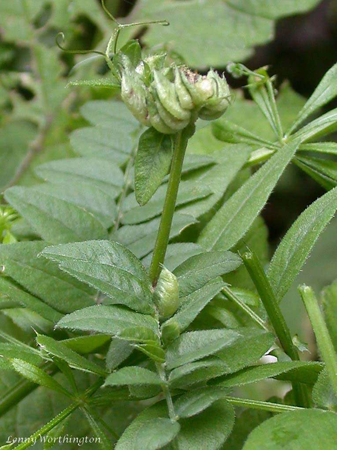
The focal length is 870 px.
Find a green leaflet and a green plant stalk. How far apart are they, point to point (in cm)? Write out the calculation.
Green leaflet: pixel (246, 203), depth ≈ 21.8 cm
Green plant stalk: pixel (275, 318), depth ≈ 19.8 cm
Difference across the image ≈ 2.7 cm
Depth difference = 21.8 - 19.8 = 2.0 cm
Distance = √(difference across the image² + depth difference²) = √(2.7² + 2.0²) = 3.4 cm
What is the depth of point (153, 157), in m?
0.19
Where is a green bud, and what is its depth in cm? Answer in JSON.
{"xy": [171, 93], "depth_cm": 17.8}
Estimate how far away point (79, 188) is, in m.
0.24
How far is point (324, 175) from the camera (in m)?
0.23
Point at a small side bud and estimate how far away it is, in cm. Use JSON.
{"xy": [166, 294], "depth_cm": 18.6}
